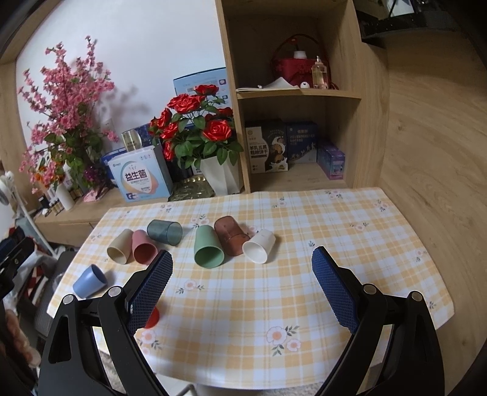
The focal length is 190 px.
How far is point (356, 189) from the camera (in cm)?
63.3
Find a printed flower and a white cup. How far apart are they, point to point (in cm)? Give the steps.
Printed flower: at (276, 336), depth: about 28.6 cm
White cup: at (262, 241), depth: about 42.3 cm
Difference across the image: about 16.4 cm
Depth difference = 42.3 - 28.6 = 13.7 cm
Distance = sqrt(difference across the image^2 + depth difference^2) = sqrt(16.4^2 + 13.7^2) = 21.4 cm
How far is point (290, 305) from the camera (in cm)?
33.5
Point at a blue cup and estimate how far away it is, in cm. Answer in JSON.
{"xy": [92, 281], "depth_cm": 36.1}
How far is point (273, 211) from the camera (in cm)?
59.7
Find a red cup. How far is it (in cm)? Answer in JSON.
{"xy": [144, 249], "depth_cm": 49.9}
